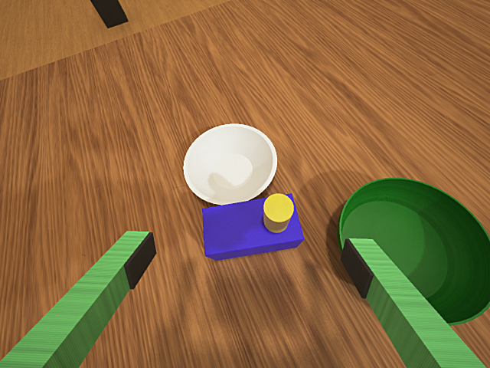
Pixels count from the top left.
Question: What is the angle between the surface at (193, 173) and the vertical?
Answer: Roughly 43°.

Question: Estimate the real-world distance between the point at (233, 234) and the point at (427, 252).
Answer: Roughly 16.6 cm.

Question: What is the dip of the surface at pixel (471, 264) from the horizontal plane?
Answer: Roughly 69°.

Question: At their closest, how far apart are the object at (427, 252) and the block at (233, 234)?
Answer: Roughly 2.8 cm.

